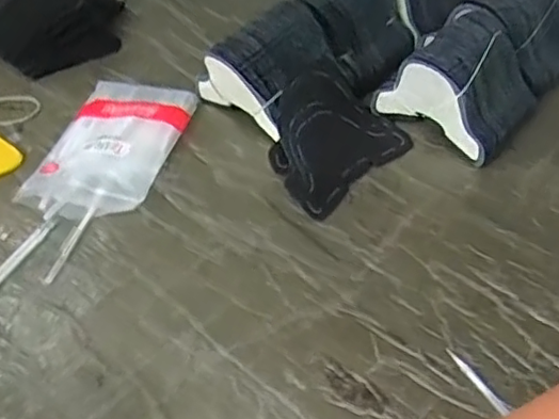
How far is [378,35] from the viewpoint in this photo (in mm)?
687

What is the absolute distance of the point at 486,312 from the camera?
1.635ft

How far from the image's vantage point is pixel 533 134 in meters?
0.609

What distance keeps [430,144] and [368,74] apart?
0.106 m

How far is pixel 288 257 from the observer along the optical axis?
1.845 ft

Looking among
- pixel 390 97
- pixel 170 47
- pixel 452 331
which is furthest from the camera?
pixel 170 47

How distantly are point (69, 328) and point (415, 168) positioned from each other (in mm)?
328

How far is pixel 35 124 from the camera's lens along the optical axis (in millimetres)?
716

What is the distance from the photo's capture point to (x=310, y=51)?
645 mm

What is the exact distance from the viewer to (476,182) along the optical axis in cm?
59.0

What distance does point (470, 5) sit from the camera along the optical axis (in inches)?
24.54

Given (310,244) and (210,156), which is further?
(210,156)

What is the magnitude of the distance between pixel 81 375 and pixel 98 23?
1.389ft

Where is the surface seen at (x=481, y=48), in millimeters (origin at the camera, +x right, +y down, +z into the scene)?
(188, -150, 588)

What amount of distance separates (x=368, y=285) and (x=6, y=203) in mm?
344

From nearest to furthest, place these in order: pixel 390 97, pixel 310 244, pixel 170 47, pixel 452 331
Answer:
pixel 452 331 → pixel 310 244 → pixel 390 97 → pixel 170 47

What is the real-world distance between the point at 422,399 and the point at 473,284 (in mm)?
110

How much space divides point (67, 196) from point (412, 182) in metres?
0.308

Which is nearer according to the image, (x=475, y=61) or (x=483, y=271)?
(x=483, y=271)

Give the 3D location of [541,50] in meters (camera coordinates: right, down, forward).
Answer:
(0.269, -0.164, 0.640)

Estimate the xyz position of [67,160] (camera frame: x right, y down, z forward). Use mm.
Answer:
(-193, -46, 649)

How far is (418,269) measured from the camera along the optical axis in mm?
536

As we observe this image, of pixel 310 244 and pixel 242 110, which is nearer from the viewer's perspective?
pixel 310 244
